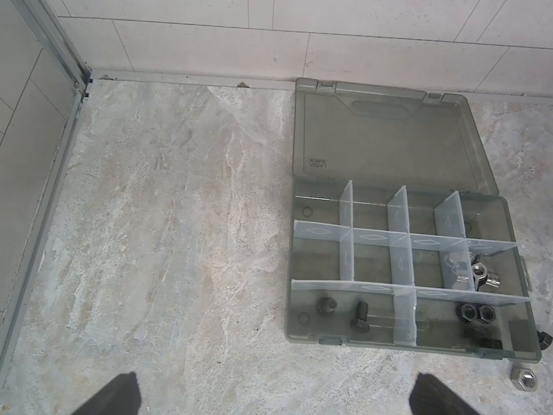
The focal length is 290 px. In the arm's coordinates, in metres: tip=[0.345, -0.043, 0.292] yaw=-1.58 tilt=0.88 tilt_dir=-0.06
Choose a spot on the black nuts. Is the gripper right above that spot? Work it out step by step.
Black nuts: pixel (470, 313)
Spot straight below the gripper: (257, 366)
Offset right in the image ≈ 0.284 m
Offset up in the image ≈ 0.056 m
Image right, in the arm's axes = (cos(yaw), sin(yaw)) = (cos(-1.58), sin(-1.58)) = (-0.009, -1.000)
Image up, in the arm's axes = (-sin(yaw), cos(yaw)) = (1.000, -0.009)
Move = offset right · image right + offset up · image up = 0.284 · (-0.009, -1.000) + 0.056 · (1.000, -0.009) = (0.053, -0.285) m
Goal = tip + move = (0.345, -0.043) + (0.053, -0.285) = (0.398, -0.328) m
Length of the move = √(0.053² + (-0.285)²) = 0.290 m
Lined up (within 0.02 m)? 0.290 ≥ 0.02, so no
